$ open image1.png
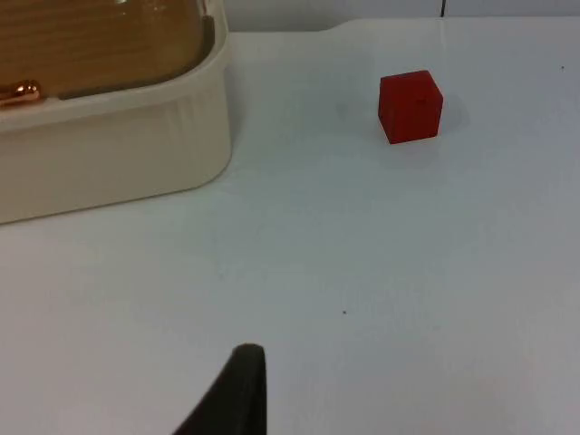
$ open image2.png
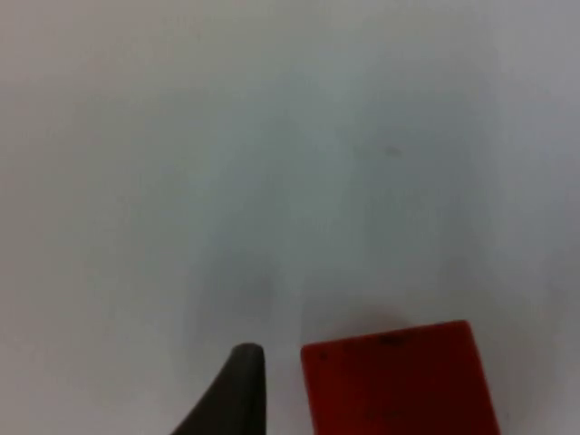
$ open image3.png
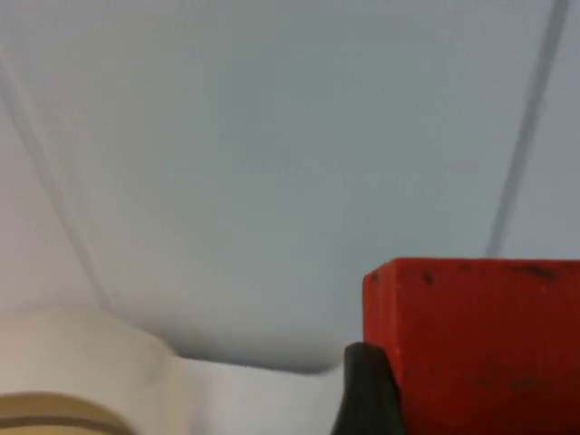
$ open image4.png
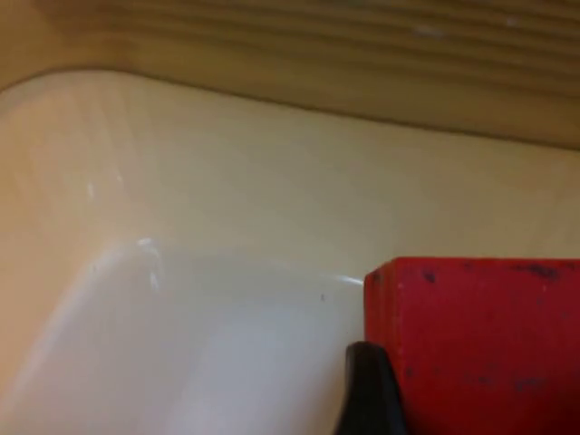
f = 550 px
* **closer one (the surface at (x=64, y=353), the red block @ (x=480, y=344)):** the red block @ (x=480, y=344)
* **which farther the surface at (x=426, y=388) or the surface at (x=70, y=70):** the surface at (x=70, y=70)
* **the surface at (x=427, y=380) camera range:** 9.0 cm
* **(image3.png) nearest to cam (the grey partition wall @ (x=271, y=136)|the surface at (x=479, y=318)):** the surface at (x=479, y=318)
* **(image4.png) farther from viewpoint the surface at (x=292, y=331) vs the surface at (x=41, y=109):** the surface at (x=292, y=331)
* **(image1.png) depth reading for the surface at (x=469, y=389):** 39.4 cm
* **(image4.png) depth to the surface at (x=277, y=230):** 32.2 cm
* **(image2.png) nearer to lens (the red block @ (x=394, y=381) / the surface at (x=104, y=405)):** the red block @ (x=394, y=381)
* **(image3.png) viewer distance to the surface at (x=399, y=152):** 41.3 cm
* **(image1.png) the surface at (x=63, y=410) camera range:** 40.6 cm
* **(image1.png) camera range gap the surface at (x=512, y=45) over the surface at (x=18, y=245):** 15.2 cm
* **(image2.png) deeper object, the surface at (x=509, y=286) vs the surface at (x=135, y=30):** the surface at (x=135, y=30)
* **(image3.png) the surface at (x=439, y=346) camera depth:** 8.8 cm
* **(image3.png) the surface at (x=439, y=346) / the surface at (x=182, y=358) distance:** 59.3 cm
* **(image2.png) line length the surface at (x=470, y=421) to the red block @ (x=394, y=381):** 2.1 cm
